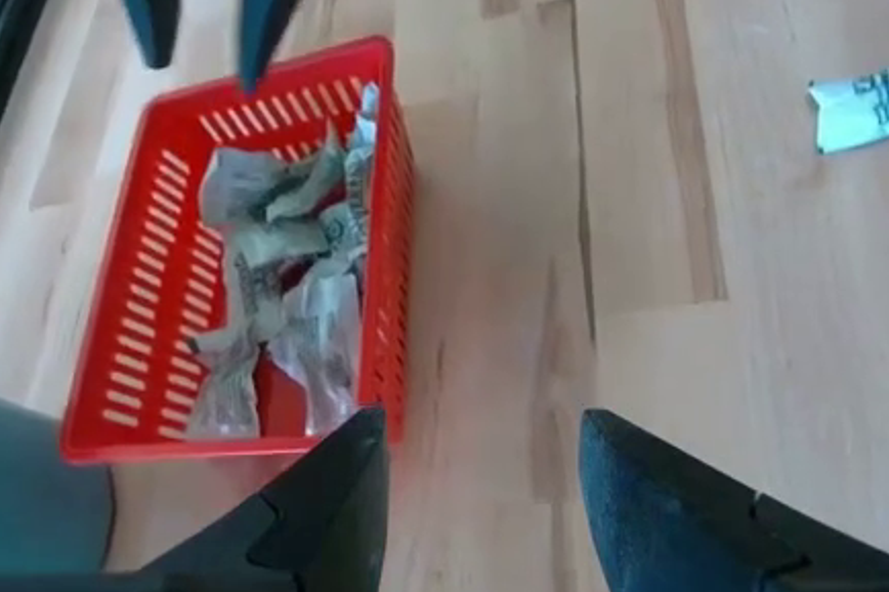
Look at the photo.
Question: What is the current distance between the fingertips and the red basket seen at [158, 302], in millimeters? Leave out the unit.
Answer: 192

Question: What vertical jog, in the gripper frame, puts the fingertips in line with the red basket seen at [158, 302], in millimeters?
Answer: down: 26

